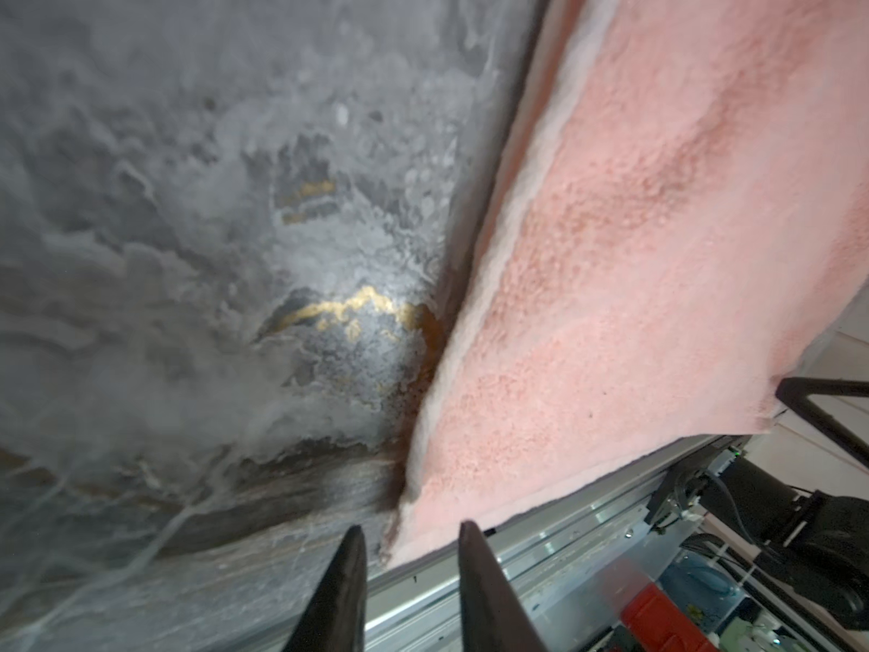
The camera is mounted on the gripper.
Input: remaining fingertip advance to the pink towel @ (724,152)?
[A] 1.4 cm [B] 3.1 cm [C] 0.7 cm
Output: B
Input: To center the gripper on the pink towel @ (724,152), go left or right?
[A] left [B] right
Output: B
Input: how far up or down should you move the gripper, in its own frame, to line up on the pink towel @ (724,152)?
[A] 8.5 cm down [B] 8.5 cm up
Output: B
